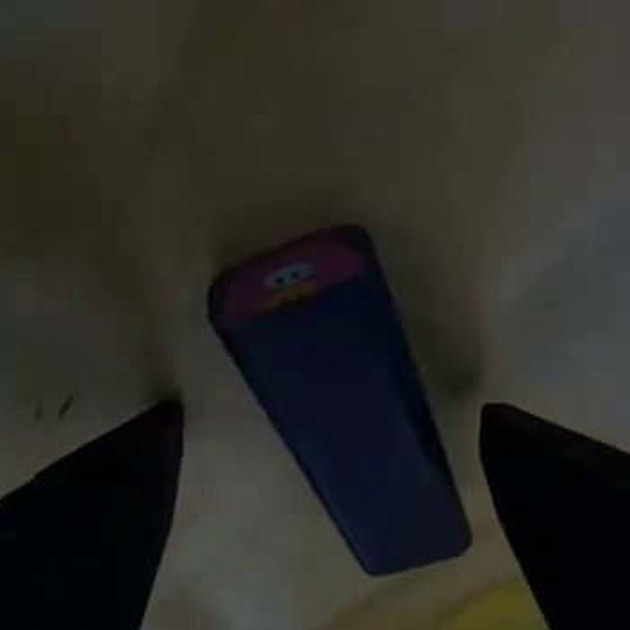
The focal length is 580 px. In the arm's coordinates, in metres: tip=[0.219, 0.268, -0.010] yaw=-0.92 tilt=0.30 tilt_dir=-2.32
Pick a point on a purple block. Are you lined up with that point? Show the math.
Purple block: pixel (336, 393)
Spot straight below the gripper: (333, 423)
Gap right in the image ~ -0.002 m
Gap up in the image ~ 0.019 m
Image right, in the arm's axes = (cos(yaw), sin(yaw)) = (cos(-0.92), sin(-0.92)) = (0.606, -0.796)
Image up, in the arm's axes = (-sin(yaw), cos(yaw)) = (0.796, 0.606)
Move = gap right * image right + gap up * image up = -0.002 * (0.606, -0.796) + 0.019 * (0.796, 0.606) = (0.014, 0.013) m
New position = tip + move = (0.219, 0.268) + (0.014, 0.013) = (0.233, 0.281) m
Length of the move = sqrt(0.014**2 + 0.013**2) = 0.019 m
Lined up (within 0.02 m)? 0.019 < 0.02, so yes
